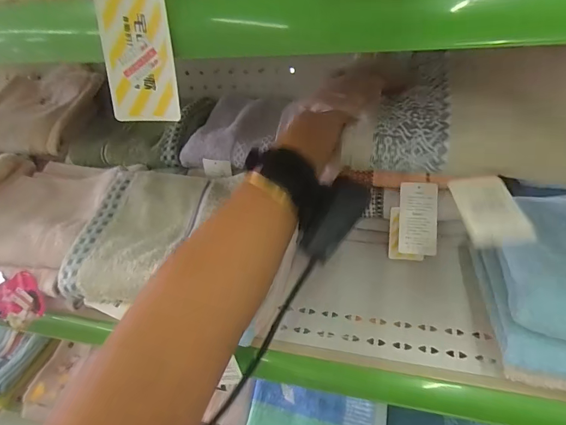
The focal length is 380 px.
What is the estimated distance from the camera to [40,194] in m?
0.52

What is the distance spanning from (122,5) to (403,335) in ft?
1.18

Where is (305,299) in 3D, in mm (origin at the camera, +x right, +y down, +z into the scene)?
(26, 98, 434)

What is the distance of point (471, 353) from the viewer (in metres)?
0.36

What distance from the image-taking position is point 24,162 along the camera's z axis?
552 mm

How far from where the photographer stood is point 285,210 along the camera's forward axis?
0.29 m

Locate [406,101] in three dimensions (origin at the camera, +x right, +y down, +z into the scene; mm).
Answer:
(110, -98, 334)

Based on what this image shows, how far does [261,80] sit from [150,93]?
410 mm

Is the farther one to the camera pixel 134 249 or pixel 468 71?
pixel 134 249

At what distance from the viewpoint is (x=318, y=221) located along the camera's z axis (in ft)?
0.99

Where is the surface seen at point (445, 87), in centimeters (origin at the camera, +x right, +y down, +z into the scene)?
(14.4, -11.1, 33.1)

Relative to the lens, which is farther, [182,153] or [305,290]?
[182,153]

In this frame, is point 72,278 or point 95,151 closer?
point 72,278

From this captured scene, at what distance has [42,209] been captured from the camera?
1.684 ft

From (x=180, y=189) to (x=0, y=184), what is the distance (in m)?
0.28

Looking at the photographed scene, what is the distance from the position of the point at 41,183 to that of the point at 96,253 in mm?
235

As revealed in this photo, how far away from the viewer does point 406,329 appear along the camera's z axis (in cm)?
38.8

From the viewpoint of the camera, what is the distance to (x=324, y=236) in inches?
11.92

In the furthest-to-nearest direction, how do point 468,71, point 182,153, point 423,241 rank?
point 182,153, point 423,241, point 468,71

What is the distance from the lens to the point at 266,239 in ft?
0.88

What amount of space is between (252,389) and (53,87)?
0.58 meters

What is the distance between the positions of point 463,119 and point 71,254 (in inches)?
15.48

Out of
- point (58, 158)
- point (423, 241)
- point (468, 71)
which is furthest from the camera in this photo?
point (58, 158)
